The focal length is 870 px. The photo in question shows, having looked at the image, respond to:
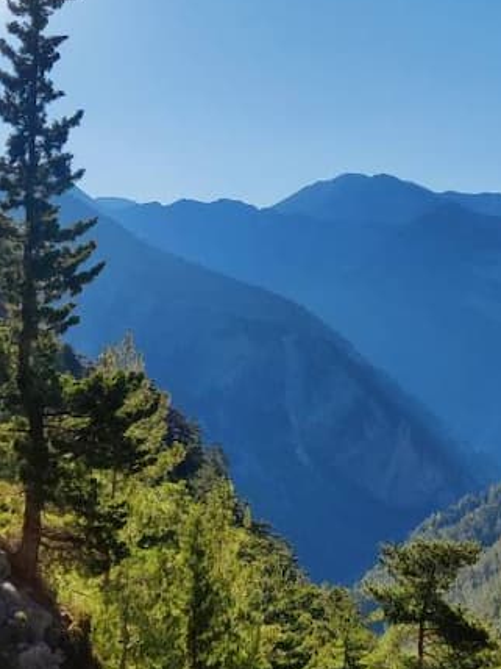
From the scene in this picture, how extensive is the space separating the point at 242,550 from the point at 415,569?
84.6ft

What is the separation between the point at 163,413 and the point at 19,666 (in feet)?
41.0

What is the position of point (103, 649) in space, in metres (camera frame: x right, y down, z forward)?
(-3.83, 8.37, 24.73)

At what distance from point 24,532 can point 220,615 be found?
6744 mm

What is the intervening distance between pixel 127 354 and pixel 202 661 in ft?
82.8

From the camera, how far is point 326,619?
54875 millimetres

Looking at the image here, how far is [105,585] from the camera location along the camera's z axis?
25499 millimetres

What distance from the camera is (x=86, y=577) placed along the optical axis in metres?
27.5

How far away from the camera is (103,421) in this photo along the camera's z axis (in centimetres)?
2478

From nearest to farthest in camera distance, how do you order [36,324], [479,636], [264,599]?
[479,636]
[36,324]
[264,599]

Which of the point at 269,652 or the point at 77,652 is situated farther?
the point at 269,652

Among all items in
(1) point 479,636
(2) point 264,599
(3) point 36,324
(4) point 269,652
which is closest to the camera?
(1) point 479,636

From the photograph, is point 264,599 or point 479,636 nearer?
point 479,636

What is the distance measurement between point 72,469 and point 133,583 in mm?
3702

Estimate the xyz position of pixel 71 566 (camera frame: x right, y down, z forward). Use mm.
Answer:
(-4985, 6505, 26077)

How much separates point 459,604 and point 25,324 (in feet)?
49.1

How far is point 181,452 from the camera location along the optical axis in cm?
3111

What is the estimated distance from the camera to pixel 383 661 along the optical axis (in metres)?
23.6

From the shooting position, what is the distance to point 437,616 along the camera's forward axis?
21.9 metres

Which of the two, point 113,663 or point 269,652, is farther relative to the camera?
point 269,652

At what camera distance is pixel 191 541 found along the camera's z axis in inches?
844

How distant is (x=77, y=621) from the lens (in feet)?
77.6

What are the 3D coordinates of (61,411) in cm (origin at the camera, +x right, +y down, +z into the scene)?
(-508, 206, 2489)
